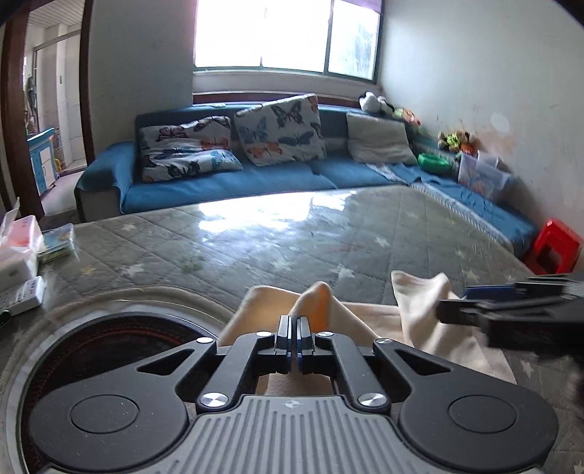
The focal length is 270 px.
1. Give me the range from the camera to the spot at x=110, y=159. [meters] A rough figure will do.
Its depth is about 1.06 metres.
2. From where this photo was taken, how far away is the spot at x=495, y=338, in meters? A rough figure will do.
It's 0.11 metres away.
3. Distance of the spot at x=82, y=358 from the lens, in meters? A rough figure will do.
That's 0.18 metres.
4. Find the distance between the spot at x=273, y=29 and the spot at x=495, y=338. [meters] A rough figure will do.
Roughly 2.92 metres.
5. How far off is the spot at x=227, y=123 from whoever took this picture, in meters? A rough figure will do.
Roughly 1.58 metres.
